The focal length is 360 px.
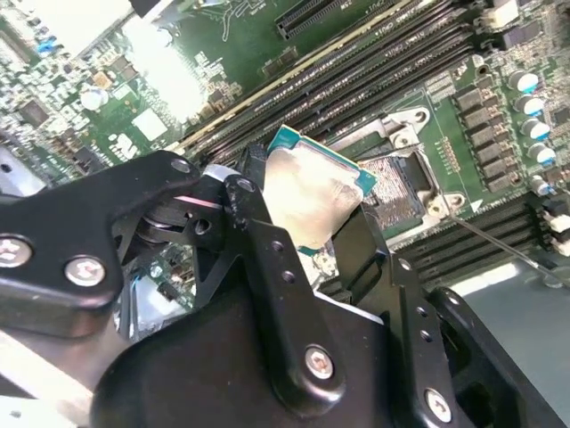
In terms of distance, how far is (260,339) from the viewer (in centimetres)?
6.8

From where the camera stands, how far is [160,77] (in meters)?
0.16

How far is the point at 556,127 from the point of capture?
0.17 meters

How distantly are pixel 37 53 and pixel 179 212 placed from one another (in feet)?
0.41

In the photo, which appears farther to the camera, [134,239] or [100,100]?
[100,100]

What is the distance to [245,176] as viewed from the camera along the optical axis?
11.9cm

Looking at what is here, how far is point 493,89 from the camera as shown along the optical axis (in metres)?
0.16

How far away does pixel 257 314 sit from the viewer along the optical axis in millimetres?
72

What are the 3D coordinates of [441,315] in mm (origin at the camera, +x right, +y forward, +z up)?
(49, 108, -32)

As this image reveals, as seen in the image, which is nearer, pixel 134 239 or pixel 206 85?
pixel 134 239

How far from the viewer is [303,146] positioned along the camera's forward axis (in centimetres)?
13.4

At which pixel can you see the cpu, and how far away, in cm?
(316, 187), 14.6 cm

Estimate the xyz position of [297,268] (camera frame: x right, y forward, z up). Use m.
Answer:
(0.003, 0.082, -0.013)

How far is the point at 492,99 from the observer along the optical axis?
16.4 cm

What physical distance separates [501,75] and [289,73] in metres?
0.10

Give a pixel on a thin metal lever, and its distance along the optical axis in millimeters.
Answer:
[499,241], 208 millimeters

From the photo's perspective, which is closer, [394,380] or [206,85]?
[394,380]

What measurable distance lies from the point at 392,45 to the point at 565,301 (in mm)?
166

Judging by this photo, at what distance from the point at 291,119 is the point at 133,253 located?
104 mm
